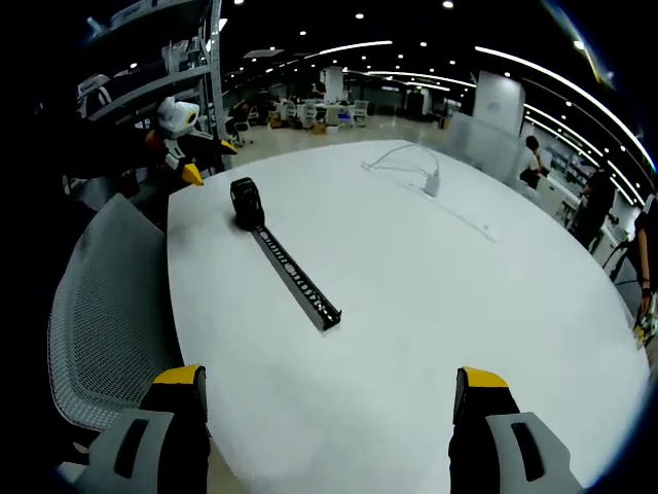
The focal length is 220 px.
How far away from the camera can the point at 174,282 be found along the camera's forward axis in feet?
0.921

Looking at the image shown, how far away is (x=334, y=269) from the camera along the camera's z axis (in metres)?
0.311

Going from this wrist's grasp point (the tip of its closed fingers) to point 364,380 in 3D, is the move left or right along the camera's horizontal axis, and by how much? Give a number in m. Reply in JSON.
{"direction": "right", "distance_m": 0.030}

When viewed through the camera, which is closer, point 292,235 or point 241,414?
point 241,414

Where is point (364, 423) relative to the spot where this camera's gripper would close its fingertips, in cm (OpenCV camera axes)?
(2.7, 9.6, 4.1)

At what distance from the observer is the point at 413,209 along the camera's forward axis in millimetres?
442

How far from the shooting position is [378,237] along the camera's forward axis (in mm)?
367

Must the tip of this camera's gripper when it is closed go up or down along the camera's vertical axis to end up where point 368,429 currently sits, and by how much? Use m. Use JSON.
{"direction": "down", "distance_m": 0.102}

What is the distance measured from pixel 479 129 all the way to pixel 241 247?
3.992ft

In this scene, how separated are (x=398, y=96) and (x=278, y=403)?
20.887 feet

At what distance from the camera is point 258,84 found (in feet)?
12.347

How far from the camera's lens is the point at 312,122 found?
373.7 centimetres

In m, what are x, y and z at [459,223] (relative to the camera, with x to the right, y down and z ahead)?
(0.278, -0.081, 0.416)

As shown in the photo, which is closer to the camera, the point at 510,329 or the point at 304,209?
the point at 510,329

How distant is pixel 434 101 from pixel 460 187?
5526 millimetres

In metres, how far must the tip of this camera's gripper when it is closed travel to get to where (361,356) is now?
0.108

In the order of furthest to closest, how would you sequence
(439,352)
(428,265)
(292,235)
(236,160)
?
(236,160), (292,235), (428,265), (439,352)

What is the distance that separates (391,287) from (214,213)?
38.3 cm

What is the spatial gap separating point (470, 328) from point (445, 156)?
2.853ft

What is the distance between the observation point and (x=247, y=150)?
306.7cm

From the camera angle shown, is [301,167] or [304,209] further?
[301,167]

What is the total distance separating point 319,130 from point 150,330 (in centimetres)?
447.8

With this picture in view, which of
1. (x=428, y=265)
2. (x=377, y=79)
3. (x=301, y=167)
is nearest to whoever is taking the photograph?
(x=428, y=265)

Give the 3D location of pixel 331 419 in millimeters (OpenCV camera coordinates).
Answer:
(-1, 153, 170)

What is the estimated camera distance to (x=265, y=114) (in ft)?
13.767

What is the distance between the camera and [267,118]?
4237 millimetres

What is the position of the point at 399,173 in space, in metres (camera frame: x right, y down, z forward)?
(0.199, -0.258, 0.588)
